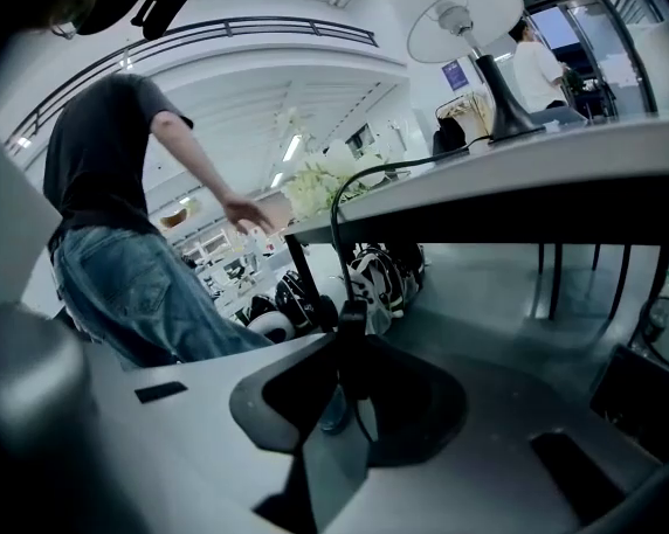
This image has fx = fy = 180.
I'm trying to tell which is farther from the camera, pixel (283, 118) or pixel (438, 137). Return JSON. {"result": "pixel (283, 118)"}
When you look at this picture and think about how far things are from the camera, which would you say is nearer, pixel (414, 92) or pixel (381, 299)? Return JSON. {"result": "pixel (381, 299)"}
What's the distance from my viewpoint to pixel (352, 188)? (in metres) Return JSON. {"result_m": 0.21}
